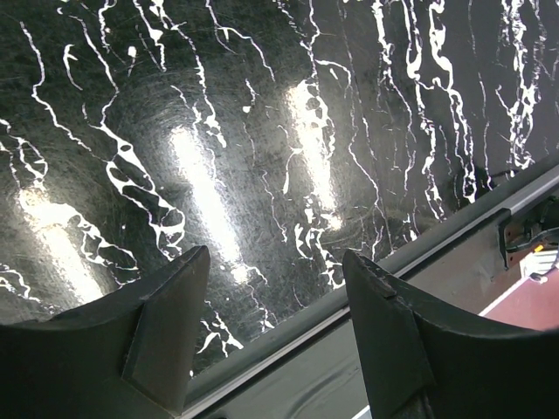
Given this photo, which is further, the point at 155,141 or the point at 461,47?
the point at 461,47

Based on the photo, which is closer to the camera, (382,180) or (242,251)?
(242,251)

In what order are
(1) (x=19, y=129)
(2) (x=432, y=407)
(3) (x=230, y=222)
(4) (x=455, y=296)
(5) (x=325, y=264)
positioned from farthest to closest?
(4) (x=455, y=296)
(5) (x=325, y=264)
(3) (x=230, y=222)
(1) (x=19, y=129)
(2) (x=432, y=407)

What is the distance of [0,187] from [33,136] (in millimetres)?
38

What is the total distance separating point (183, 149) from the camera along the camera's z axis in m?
0.259

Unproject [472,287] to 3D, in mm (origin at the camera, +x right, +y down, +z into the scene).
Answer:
(257, 100, 451)

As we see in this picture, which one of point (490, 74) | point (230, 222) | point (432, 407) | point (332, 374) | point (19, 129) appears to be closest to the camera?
point (432, 407)

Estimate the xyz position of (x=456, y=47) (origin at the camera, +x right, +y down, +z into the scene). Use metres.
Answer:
(0.191, -0.180, 0.367)

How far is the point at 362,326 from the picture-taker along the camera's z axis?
118mm

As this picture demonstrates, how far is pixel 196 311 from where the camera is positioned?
12.6cm

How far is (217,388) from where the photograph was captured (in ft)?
1.038

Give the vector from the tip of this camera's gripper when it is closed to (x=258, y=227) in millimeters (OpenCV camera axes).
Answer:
(-17, -6, 150)

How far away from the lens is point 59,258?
0.769 feet

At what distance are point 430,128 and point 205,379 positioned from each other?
341 millimetres

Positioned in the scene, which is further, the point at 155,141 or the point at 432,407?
the point at 155,141

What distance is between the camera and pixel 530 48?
16.69 inches

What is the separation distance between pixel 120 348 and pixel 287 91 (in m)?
0.259

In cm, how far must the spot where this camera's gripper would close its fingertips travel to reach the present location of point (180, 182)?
14.2

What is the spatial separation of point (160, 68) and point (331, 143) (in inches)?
6.21

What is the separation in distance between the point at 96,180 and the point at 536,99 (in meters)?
0.531

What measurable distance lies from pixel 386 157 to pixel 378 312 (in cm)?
27.7

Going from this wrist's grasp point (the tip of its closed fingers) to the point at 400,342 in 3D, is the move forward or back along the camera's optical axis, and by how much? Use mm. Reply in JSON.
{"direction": "back", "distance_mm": 68}

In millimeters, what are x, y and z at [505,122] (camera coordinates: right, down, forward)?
(285, -115, 428)

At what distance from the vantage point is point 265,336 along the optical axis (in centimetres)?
32.4

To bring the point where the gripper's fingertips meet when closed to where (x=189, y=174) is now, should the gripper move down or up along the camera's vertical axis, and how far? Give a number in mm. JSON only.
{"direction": "up", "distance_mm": 49}

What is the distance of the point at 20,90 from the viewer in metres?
0.209

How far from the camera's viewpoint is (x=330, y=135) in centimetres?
31.5
